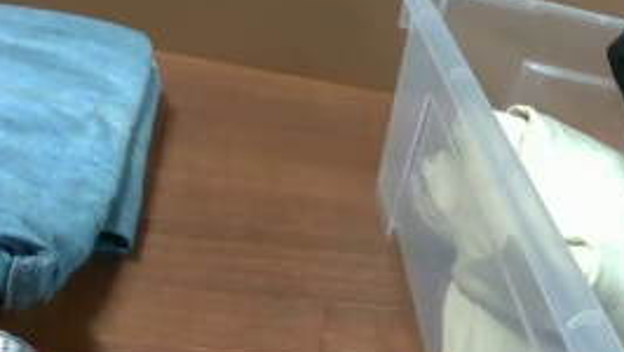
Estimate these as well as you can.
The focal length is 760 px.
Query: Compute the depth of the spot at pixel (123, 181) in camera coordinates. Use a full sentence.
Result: From the look of it, the spot at pixel (123, 181) is 15.9in from the camera.
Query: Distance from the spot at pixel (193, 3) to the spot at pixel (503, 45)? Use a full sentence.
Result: A string stretched from the spot at pixel (503, 45) to the spot at pixel (193, 3) would measure 9.8in.
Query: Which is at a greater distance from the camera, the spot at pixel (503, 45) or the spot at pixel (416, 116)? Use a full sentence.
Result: Measured from the camera, the farther of the spot at pixel (503, 45) and the spot at pixel (416, 116) is the spot at pixel (503, 45).
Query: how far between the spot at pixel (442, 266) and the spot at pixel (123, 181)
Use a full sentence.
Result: In the real scene, the spot at pixel (442, 266) and the spot at pixel (123, 181) are separated by 6.7in, point to point.
